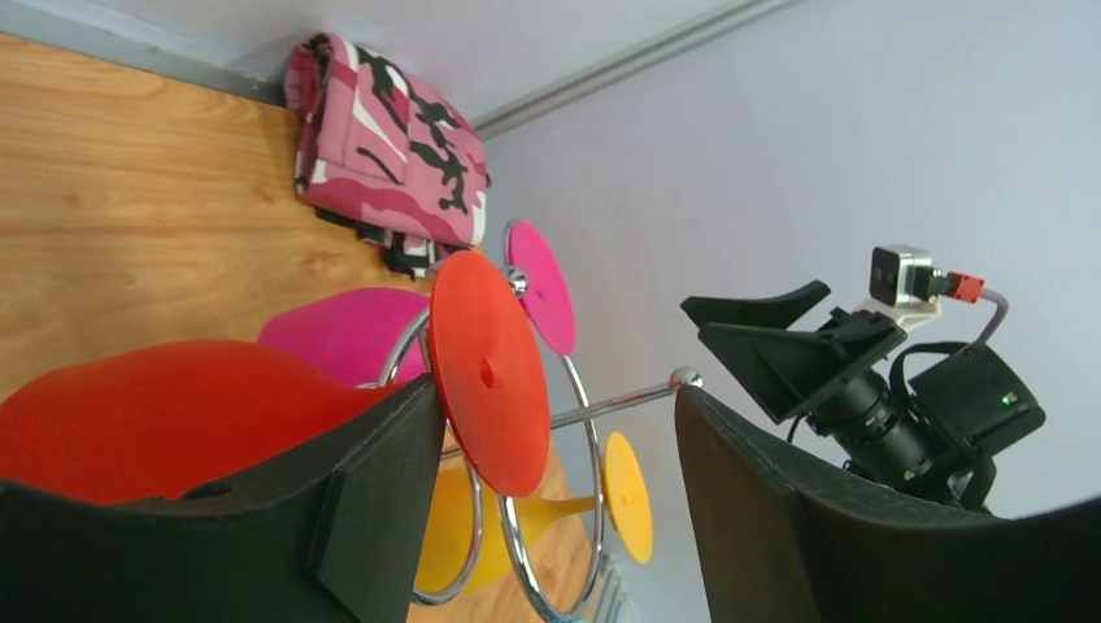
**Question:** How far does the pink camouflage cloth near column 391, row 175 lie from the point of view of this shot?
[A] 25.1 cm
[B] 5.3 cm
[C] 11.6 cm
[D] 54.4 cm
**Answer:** [D] 54.4 cm

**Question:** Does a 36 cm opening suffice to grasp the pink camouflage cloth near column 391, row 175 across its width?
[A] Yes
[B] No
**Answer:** [A] Yes

